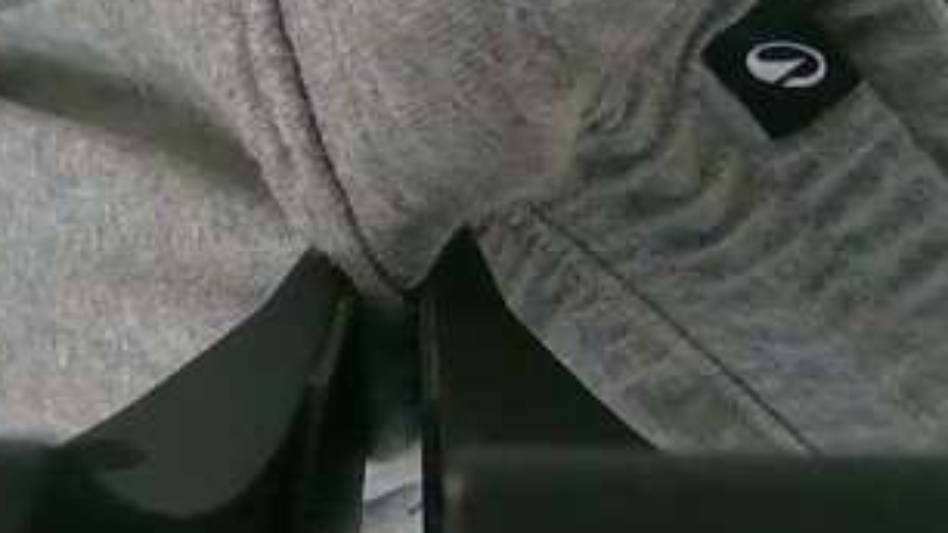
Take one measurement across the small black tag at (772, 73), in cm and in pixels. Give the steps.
Real span ≈ 1.3 cm
Edges: (742, 100), (819, 32)
Span in pixels = sqrt((819 - 742)^2 + (100 - 32)^2) = 103 px
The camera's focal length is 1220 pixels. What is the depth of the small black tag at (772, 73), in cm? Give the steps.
Distance = focal length * real span / span in pixels = 1220 * 1.3 / 103 = 15.4 cm
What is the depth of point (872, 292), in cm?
17.6
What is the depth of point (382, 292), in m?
0.12
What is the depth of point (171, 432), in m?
0.08
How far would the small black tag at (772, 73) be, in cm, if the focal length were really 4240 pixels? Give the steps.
Distance = focal length * real span / span in pixels = 4240 * 1.3 / 103 = 53.5 cm
